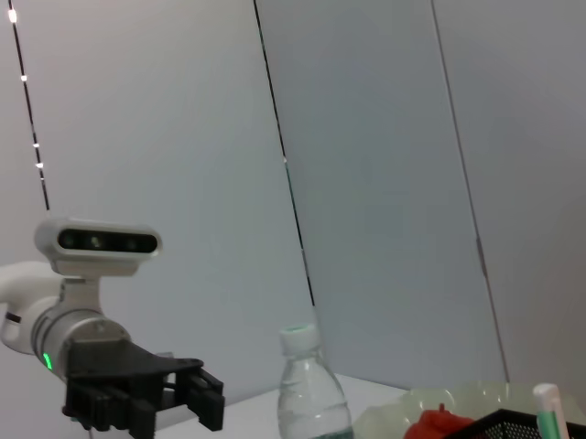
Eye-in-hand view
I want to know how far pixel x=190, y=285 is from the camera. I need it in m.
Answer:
Roughly 0.921 m
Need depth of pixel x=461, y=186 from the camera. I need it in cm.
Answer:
Roughly 68.8 cm
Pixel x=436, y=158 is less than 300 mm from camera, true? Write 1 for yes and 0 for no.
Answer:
0
